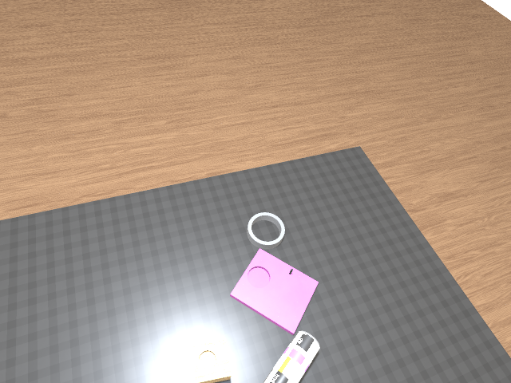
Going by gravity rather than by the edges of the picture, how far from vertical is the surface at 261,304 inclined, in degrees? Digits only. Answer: 90
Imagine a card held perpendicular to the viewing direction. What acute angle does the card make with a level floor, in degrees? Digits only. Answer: 37
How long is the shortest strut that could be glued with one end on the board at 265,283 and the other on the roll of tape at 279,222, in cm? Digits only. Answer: 0.6
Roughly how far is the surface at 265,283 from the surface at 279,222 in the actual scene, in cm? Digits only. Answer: 16.1
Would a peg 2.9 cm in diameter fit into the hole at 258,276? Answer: Yes
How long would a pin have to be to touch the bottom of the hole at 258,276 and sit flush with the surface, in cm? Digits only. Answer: 1.0
